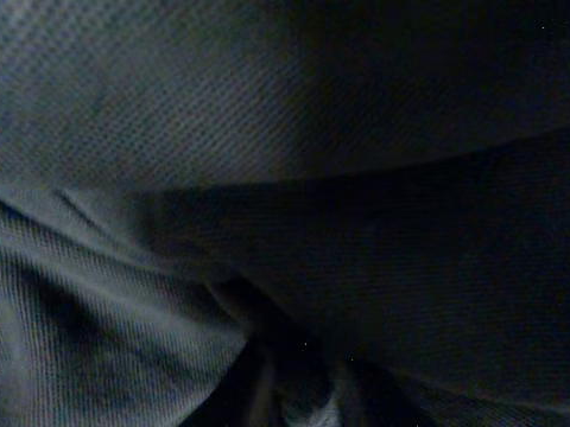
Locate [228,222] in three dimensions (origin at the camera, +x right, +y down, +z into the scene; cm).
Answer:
(-1.2, 0.2, 8.3)

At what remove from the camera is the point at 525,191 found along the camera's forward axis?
0.273ft

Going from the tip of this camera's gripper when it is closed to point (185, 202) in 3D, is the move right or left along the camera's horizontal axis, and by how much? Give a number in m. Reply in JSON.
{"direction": "left", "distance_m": 0.026}

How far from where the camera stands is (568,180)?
0.273 ft

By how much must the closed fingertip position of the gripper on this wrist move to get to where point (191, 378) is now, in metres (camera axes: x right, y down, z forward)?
(-0.028, 0.007, 0.003)

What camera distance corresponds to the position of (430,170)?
0.274 feet

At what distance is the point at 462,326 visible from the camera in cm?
8.2

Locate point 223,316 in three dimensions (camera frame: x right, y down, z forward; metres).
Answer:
(-0.015, 0.025, 0.093)

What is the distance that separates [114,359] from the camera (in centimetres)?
9.8

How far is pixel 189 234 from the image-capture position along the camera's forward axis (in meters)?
0.084

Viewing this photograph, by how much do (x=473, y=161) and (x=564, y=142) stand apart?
0.069 feet

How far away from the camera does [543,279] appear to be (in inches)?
3.39

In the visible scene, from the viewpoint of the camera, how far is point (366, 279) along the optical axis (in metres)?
0.081

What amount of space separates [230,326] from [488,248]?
6.2 centimetres

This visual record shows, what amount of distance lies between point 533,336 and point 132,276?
0.094 meters

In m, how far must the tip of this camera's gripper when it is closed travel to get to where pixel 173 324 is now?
0.032

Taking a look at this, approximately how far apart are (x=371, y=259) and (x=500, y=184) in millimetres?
34

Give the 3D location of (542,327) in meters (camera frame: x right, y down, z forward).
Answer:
(0.060, 0.027, 0.086)

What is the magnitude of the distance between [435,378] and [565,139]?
6.1 centimetres

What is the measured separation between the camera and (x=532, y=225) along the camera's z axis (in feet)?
0.276
